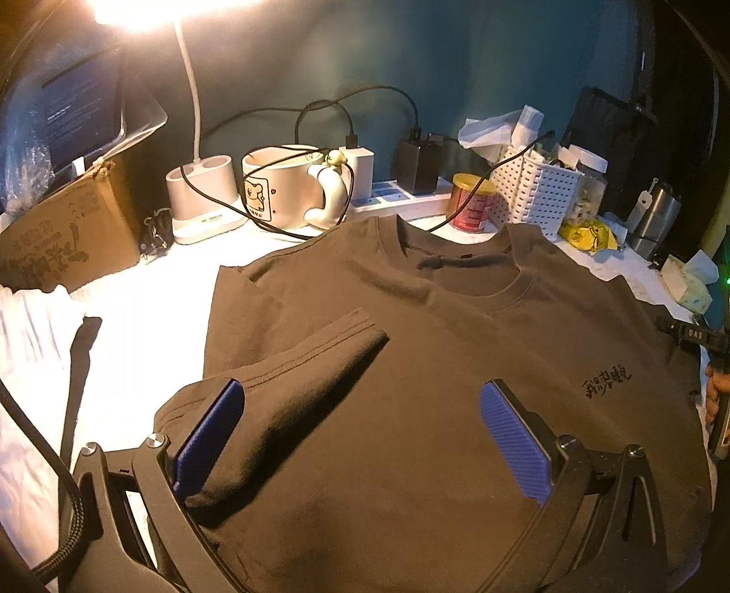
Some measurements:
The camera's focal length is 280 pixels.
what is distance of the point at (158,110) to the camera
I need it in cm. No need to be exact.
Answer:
18 centimetres.
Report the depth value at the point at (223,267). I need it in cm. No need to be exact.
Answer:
It's 22 centimetres away.
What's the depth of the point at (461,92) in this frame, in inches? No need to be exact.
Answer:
10 inches.
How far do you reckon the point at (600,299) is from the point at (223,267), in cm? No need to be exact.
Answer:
Roughly 38 centimetres.
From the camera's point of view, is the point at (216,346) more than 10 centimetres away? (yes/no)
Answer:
yes
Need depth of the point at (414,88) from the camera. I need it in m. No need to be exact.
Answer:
Estimated at 0.25 metres.
